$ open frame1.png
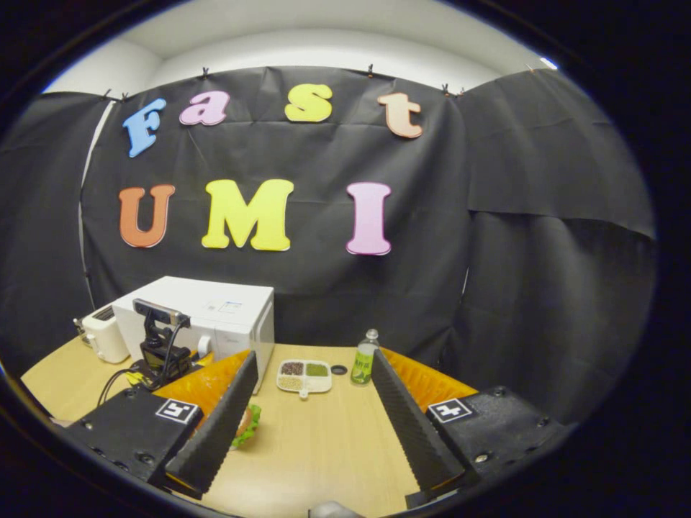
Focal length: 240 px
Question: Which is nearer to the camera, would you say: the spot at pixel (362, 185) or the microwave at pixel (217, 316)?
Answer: microwave at pixel (217, 316)

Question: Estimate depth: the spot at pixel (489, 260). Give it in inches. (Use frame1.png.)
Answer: 29.2

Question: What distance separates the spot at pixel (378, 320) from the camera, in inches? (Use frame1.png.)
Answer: 35.5

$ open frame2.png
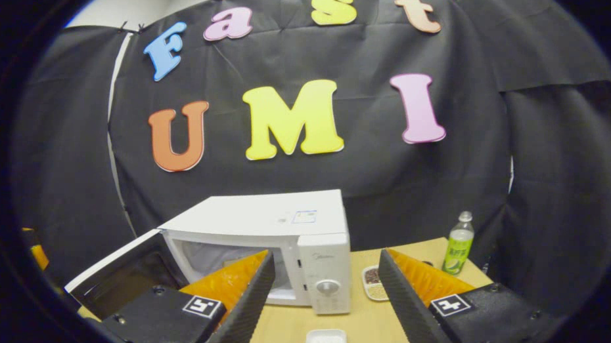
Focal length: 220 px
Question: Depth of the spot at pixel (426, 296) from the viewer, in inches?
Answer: 2.9

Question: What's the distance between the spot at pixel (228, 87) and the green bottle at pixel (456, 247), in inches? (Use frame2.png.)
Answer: 37.4

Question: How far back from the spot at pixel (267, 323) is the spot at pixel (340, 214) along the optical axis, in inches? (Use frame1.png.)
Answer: 9.2

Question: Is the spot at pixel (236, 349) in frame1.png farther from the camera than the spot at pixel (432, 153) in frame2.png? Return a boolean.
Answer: false

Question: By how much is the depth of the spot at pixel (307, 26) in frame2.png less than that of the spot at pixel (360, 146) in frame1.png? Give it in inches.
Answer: 5.4

